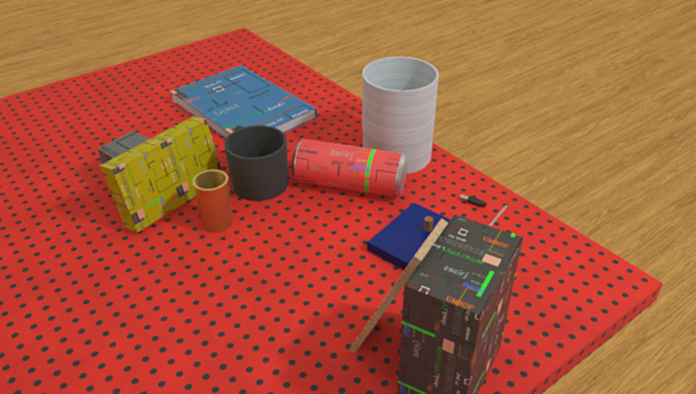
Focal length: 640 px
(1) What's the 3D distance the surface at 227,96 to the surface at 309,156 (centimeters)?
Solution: About 24.5 cm.
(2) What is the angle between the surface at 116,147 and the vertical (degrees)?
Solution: About 90 deg.
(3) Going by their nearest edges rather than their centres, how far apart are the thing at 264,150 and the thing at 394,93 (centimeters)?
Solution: About 10.3 cm.
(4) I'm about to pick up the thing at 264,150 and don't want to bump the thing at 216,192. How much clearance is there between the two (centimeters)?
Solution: About 2.9 cm.
